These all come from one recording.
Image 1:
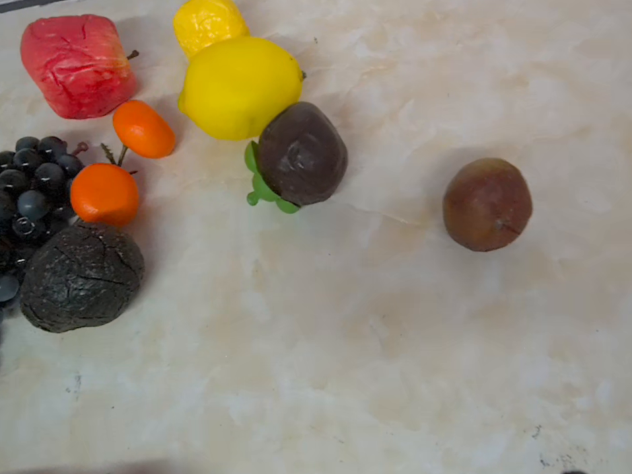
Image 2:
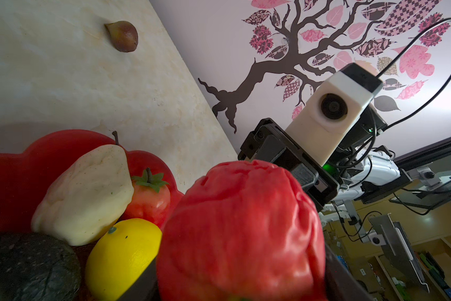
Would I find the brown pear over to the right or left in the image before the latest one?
right
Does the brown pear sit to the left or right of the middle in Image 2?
left
